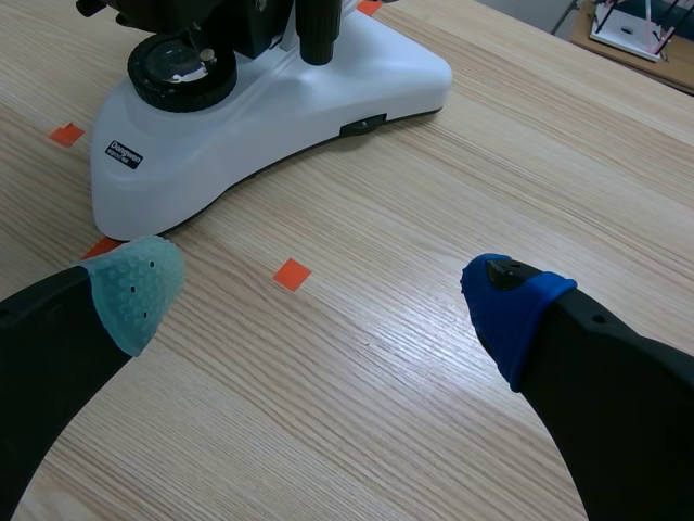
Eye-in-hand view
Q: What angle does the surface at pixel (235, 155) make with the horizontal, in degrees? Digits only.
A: 85
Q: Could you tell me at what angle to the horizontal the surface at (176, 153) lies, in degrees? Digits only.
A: 25
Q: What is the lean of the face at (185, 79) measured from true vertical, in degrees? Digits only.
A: 85
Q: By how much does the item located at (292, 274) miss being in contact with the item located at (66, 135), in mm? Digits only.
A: 195
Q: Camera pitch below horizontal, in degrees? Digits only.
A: 63
